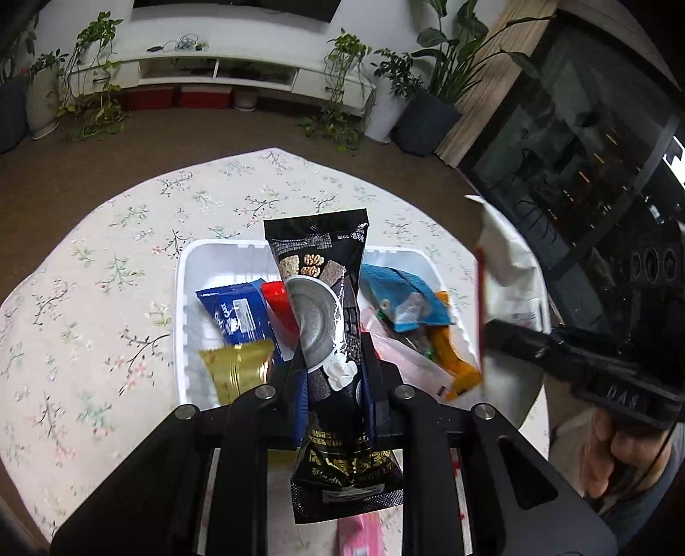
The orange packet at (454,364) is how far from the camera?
0.248 m
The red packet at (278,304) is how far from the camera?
0.214 m
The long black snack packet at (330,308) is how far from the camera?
0.106 m
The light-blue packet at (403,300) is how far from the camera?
0.240 m
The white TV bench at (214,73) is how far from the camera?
1.070 m
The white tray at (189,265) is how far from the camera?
0.212 m
